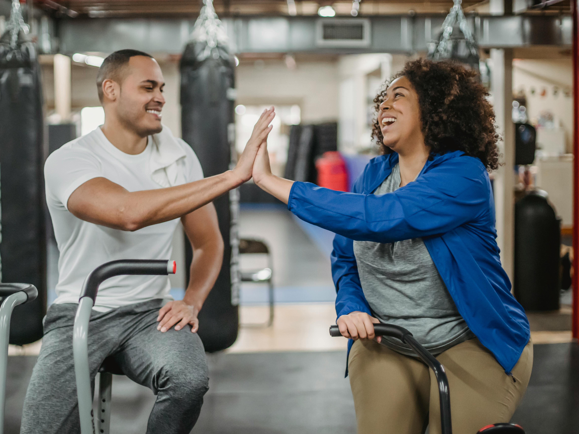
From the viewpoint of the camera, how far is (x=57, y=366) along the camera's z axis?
1611 millimetres

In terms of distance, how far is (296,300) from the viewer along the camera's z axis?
4793mm

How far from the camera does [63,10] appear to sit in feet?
13.6

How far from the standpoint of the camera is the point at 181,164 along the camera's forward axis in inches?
79.1

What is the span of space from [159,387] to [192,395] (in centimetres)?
10

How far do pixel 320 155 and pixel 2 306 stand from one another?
1127cm

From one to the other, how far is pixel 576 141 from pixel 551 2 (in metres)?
0.89

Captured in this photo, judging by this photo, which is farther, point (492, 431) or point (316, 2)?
point (316, 2)

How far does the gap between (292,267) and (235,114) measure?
3.37 meters

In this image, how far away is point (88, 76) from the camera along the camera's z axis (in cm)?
1316

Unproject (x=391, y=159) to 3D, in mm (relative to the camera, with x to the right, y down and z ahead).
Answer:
(323, -183, 1772)

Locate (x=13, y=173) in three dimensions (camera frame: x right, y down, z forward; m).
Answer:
(-1.42, -0.22, 2.88)

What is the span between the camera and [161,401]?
1.59m

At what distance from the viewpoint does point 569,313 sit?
4.24 meters

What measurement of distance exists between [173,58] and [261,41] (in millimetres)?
8408

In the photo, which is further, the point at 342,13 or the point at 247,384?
the point at 342,13

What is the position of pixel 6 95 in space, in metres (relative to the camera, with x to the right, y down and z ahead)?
(-1.43, -0.61, 2.82)

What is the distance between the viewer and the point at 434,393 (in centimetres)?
152

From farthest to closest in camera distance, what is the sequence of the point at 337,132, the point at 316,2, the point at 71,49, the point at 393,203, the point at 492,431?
the point at 337,132, the point at 316,2, the point at 71,49, the point at 393,203, the point at 492,431

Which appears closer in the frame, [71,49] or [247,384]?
[247,384]

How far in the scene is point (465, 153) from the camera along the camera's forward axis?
1639mm

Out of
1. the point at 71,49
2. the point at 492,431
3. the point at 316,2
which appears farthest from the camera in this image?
the point at 316,2

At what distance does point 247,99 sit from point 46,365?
12.4 meters
